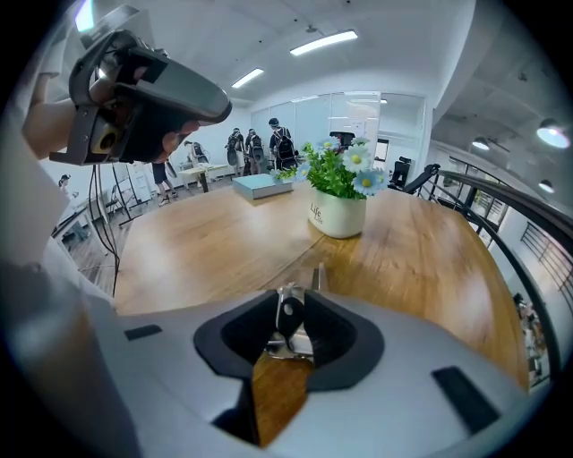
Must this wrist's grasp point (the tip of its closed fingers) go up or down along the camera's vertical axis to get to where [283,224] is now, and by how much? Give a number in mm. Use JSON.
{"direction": "up", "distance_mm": 56}

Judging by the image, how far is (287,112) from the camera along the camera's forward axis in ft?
9.652

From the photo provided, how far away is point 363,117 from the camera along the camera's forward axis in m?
2.054

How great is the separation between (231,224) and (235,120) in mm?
5116

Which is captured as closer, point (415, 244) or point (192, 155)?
point (415, 244)

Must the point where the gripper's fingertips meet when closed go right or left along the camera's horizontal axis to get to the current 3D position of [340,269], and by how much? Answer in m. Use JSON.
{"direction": "right", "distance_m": 0.087}

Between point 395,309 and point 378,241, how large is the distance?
15.9 centimetres

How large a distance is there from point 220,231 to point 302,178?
215mm

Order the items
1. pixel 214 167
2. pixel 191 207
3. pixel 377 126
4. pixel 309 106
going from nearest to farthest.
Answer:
pixel 191 207 → pixel 214 167 → pixel 377 126 → pixel 309 106

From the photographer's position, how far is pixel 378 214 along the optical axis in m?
0.382

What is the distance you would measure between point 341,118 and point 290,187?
300.0cm

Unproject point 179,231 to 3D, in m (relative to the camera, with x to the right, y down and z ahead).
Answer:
(-0.283, 0.013, 0.280)

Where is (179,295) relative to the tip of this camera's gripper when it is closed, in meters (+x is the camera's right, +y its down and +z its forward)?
(-0.157, 0.049, 0.043)

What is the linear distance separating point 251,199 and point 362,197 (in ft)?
1.109

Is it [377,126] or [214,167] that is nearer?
[214,167]

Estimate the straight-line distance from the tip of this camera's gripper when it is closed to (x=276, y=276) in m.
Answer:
0.093

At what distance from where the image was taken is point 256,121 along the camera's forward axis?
12.132ft

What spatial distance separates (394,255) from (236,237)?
328mm

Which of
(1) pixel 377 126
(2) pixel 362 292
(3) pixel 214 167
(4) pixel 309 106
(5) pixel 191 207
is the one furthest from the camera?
(4) pixel 309 106

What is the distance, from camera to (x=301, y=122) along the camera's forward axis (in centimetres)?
286.3

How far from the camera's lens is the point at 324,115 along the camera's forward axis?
247.2 cm

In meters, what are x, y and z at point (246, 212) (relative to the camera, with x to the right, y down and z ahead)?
(-0.126, -0.038, 0.363)

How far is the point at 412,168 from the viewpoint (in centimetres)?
224.6

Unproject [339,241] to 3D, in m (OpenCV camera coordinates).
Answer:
(0.100, 0.033, 0.270)

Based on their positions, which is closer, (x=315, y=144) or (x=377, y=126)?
(x=315, y=144)

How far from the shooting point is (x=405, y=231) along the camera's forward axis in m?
0.303

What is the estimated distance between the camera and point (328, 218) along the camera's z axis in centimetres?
27.5
